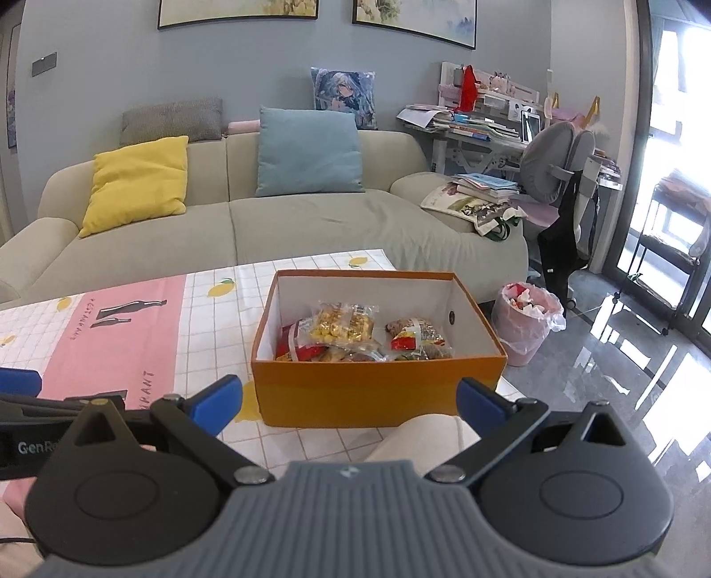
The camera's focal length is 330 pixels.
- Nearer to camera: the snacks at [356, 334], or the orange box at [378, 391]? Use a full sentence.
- Comparing how far the snacks at [356, 334] and the orange box at [378, 391] are from the camera, the nearer is the orange box.
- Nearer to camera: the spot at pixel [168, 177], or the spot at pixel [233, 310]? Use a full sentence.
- Comparing how far the spot at pixel [168, 177] and the spot at pixel [233, 310] are from the camera, the nearer is the spot at pixel [233, 310].
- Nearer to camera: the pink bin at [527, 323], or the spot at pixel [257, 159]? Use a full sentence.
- Comparing how far the pink bin at [527, 323] and the spot at pixel [257, 159] are from the camera, the nearer is the pink bin at [527, 323].
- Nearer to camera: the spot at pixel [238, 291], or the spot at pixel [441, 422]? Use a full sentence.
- Comparing how far the spot at pixel [238, 291] and the spot at pixel [441, 422] are from the camera, the nearer is the spot at pixel [441, 422].
